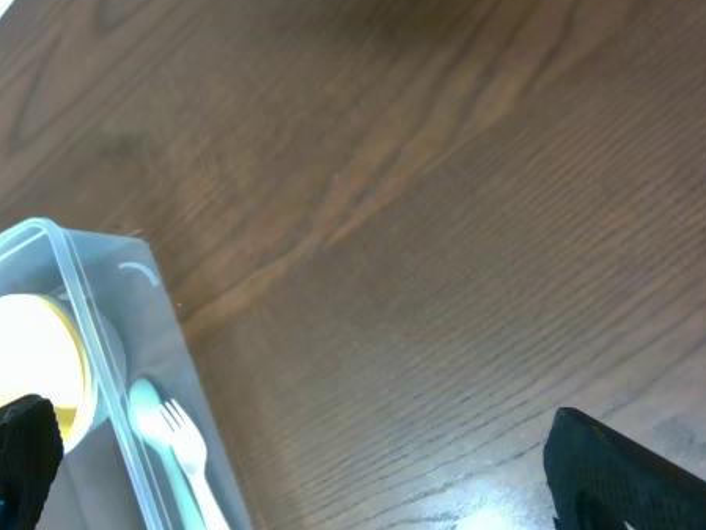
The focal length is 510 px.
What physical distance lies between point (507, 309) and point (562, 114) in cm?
11.2

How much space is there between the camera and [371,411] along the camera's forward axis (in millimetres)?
328

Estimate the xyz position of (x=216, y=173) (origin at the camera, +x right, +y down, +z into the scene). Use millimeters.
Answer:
(-98, -66, 358)

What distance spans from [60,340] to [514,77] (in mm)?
329

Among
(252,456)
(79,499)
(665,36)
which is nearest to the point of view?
(665,36)

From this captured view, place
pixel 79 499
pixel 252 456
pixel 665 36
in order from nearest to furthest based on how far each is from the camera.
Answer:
pixel 665 36, pixel 252 456, pixel 79 499

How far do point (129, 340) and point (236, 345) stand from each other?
0.094 m

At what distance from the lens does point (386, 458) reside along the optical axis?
0.326 metres

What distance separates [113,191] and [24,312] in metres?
0.114

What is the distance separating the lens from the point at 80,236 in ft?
1.010

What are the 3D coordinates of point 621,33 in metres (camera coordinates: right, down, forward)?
(0.141, -0.123, 0.284)

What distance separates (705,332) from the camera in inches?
10.89

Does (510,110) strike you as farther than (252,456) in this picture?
No

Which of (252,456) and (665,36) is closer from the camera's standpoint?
(665,36)

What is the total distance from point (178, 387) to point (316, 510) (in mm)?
130

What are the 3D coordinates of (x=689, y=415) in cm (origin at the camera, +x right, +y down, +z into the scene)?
(17.0, 7.7, 27.9)

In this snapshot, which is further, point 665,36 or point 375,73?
point 375,73

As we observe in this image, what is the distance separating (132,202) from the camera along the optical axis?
1.248 ft

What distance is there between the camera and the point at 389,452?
325 mm

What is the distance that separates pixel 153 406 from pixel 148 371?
0.026 metres

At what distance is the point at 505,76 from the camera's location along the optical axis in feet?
0.986

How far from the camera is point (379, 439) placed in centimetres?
32.7

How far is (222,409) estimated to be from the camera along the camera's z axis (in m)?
0.361
